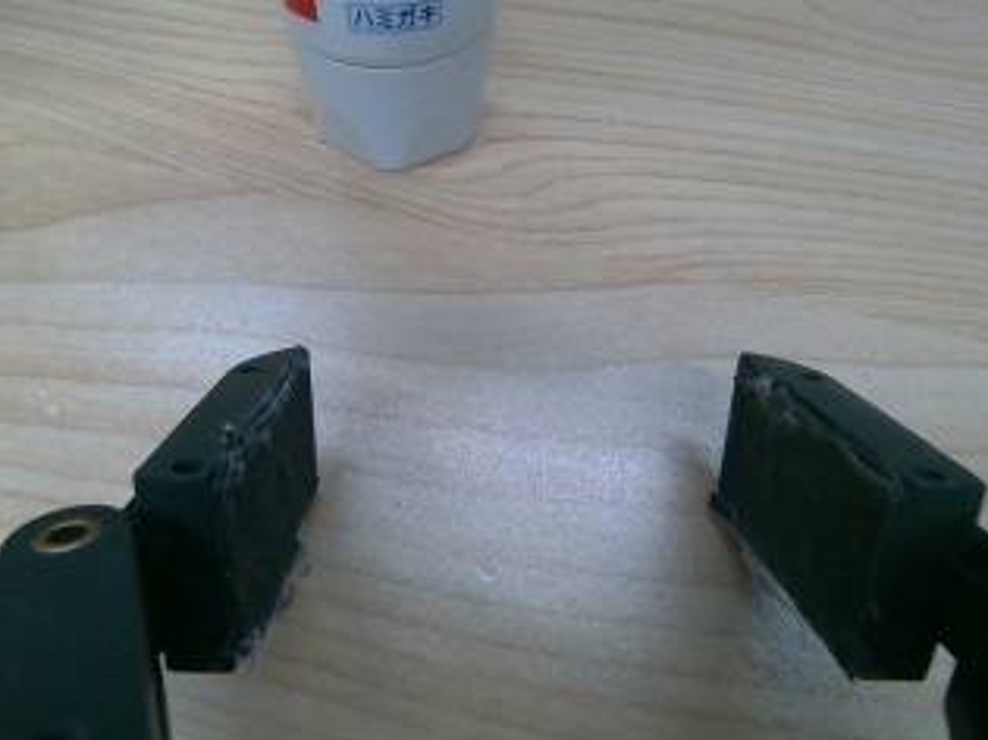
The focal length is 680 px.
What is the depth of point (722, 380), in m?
0.116
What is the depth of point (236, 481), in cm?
6.7
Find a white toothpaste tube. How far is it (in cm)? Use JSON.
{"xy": [393, 54], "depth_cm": 11.3}
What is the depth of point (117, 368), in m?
0.116
